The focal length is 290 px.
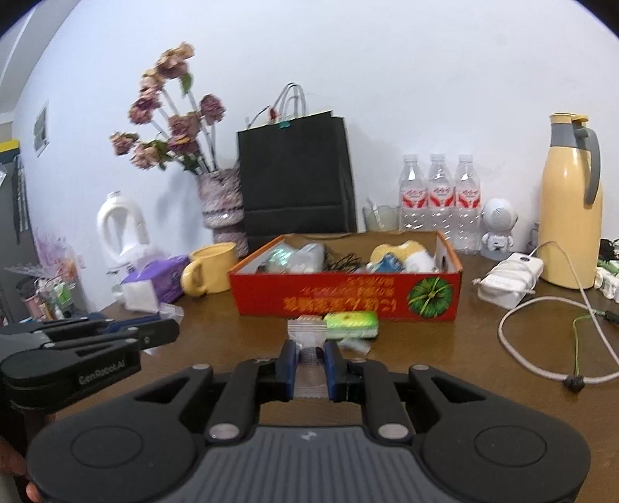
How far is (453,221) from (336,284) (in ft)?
1.213

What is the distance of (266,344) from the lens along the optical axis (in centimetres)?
36.1

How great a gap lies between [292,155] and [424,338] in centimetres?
46.5

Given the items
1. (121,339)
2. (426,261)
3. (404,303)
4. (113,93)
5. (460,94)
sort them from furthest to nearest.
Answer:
(113,93) > (460,94) > (426,261) > (404,303) > (121,339)

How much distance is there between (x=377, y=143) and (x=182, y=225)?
690 mm

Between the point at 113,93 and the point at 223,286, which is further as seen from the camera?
the point at 113,93

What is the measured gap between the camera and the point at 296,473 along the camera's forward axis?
44 mm

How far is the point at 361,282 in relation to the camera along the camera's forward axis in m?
0.362

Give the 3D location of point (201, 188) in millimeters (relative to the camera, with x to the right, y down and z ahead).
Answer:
(-283, -235, 682)

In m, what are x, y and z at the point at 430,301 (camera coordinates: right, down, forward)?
(0.152, 0.029, 0.347)

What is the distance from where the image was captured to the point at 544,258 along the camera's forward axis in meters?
0.401

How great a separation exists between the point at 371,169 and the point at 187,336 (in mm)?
534

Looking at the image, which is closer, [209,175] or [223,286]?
[223,286]

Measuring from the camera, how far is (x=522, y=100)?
43.0 cm

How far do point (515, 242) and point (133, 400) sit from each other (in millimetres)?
755

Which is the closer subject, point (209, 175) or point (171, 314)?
point (171, 314)

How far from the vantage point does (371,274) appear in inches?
14.00

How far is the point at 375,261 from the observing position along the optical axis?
0.498 m

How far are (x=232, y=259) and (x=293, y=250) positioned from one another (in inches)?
4.94

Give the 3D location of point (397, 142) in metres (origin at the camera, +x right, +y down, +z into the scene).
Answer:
(0.201, -0.315, 0.592)

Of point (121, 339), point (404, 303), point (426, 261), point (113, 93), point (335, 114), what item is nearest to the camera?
point (121, 339)

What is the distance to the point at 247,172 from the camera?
63.7 cm

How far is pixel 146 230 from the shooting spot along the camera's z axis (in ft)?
1.845
